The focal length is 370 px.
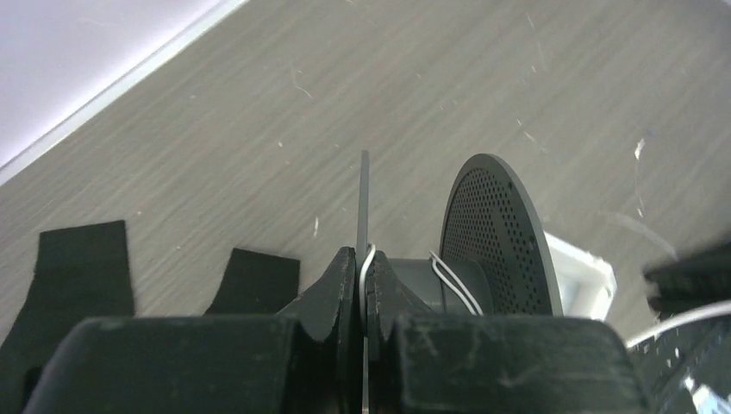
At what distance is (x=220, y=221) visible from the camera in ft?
1.57

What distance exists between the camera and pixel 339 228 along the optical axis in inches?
18.85

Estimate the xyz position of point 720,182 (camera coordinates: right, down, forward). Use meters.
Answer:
(0.476, -0.036, 0.495)

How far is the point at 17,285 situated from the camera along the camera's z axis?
0.46 metres

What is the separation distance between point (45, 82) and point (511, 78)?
2.032ft

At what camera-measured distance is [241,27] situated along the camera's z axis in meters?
0.54

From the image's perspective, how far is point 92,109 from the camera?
514 mm

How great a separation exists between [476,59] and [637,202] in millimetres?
292

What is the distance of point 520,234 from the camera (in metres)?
0.15

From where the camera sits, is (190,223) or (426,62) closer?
(190,223)

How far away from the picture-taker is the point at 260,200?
0.49 metres

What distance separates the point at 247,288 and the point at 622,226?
0.48 meters

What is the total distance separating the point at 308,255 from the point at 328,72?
259 millimetres

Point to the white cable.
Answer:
(464, 296)

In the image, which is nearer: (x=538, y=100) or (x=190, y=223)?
(x=190, y=223)

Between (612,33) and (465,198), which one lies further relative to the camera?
(612,33)

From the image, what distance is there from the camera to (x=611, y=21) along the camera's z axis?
0.55 metres

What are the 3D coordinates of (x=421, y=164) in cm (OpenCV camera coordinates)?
(7.4, -6.0, 49.8)
